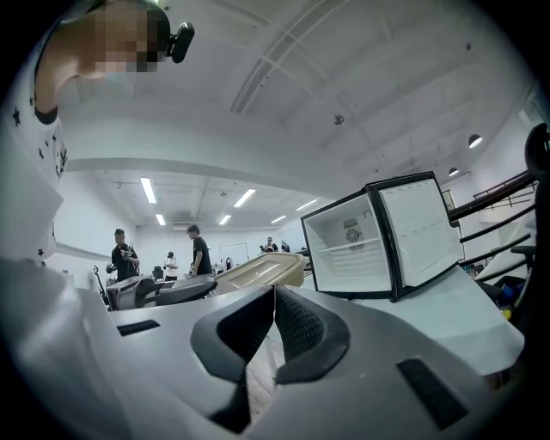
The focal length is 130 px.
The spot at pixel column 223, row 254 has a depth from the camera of 4707 millimetres.
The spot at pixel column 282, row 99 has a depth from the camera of 1786 millimetres.
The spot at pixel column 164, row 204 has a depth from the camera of 3511 millimetres.
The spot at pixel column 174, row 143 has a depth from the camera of 1140 millimetres.
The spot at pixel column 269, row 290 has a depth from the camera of 96 millimetres.
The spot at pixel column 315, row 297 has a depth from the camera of 79 millimetres.
